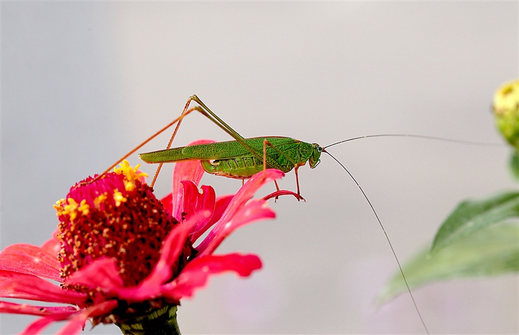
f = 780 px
**Question:** How much farther away does the point at (245, 147) sit than the pink petal seen at (207, 268)? [centimetres]
**Answer:** Along the optical axis, the point at (245, 147) is offset behind the pink petal seen at (207, 268) by 5.7 centimetres.

**Question:** How much farther away does the point at (290, 151) sit than the flower disc florets seen at (113, 224)? [centimetres]
**Answer:** Along the optical axis, the point at (290, 151) is offset behind the flower disc florets seen at (113, 224) by 4.8 centimetres.

**Question:** Find the real distance, not the image one, between the pink petal seen at (207, 268) and the point at (290, 151). [centimetres]
**Answer:** Going straight from the pink petal seen at (207, 268) to the point at (290, 151) covers 7.1 centimetres.

